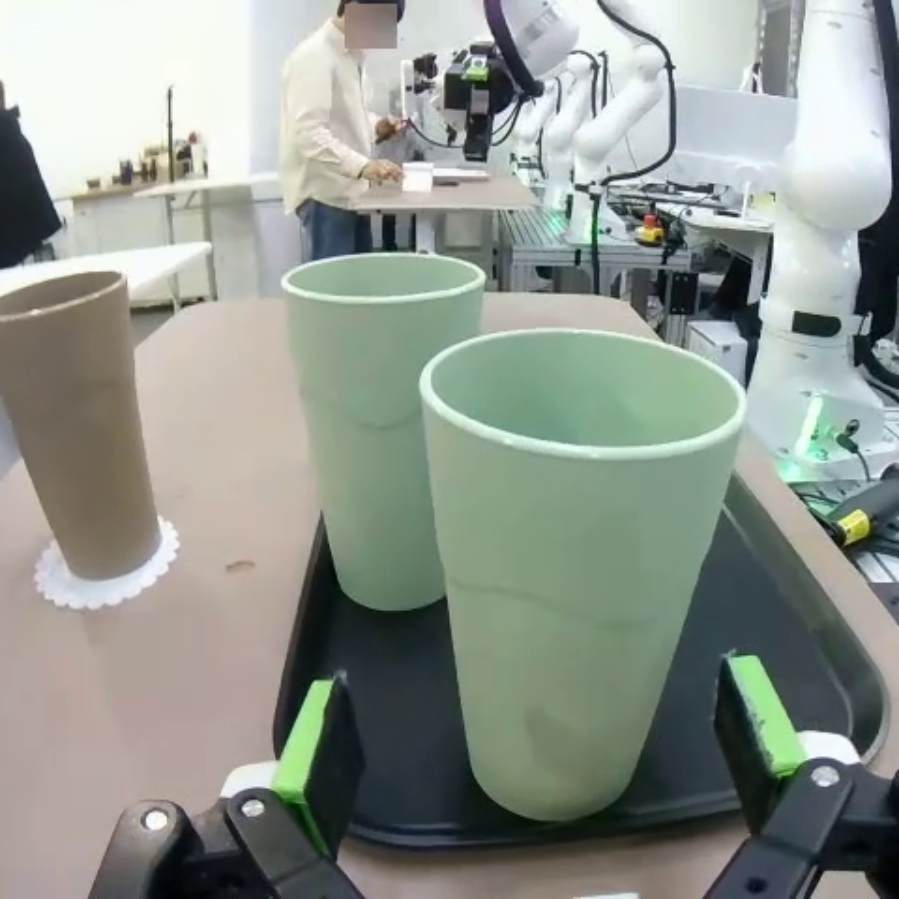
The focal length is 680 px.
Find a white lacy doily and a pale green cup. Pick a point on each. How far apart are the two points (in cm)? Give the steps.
White lacy doily: at (70, 590), depth ≈ 30.9 cm
Pale green cup: at (564, 617), depth ≈ 16.6 cm
Difference in the image plane ≈ 27.3 cm
Depth difference = 30.9 − 16.6 = 14.3 cm
Straight-line distance = √(difference in the image plane² + depth difference²) = √(27.3² + 14.3²) = 30.8 cm
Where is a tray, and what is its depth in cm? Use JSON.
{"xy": [420, 800], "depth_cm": 23.0}
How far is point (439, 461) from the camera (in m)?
0.162
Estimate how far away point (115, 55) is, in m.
2.951
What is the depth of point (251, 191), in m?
3.238
